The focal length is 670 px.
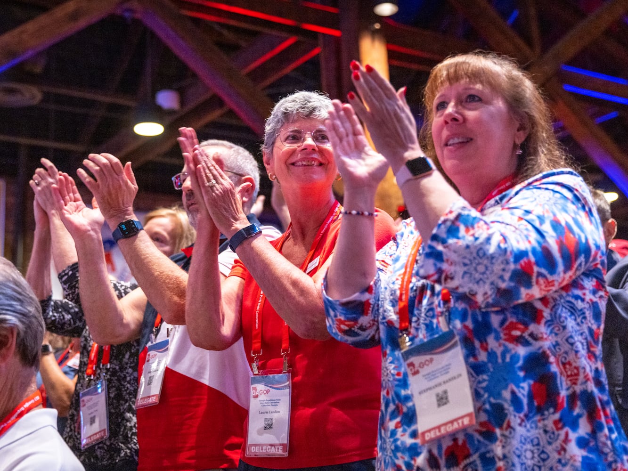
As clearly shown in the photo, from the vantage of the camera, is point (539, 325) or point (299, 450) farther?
point (299, 450)

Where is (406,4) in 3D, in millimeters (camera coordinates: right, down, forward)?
(844, -2108, 6123)

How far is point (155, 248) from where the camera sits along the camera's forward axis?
203cm

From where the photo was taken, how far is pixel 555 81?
233 inches

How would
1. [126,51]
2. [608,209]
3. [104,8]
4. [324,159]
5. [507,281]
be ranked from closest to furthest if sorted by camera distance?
[507,281] < [324,159] < [608,209] < [104,8] < [126,51]

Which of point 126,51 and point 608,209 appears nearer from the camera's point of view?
point 608,209

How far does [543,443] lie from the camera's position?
3.59ft

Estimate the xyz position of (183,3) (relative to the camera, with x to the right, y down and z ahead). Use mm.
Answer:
(-972, -1734, 5010)

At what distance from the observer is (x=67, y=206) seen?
2396 millimetres

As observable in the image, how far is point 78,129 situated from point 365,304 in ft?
24.6

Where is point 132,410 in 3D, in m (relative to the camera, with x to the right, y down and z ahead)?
(-0.65, 0.62, 2.38)

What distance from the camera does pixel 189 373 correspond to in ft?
6.55

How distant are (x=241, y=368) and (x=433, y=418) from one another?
3.15ft

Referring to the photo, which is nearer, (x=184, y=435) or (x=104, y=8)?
(x=184, y=435)

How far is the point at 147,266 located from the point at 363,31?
3532 mm

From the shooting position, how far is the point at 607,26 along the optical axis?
610cm

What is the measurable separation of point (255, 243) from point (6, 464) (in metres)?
0.71

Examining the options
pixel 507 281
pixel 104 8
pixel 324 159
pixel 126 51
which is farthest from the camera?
pixel 126 51

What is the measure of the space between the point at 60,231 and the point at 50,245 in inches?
8.1

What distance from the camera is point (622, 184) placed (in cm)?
602

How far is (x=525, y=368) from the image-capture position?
1114mm

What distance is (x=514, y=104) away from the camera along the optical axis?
4.68 feet

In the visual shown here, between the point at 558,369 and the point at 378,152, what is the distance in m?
0.51
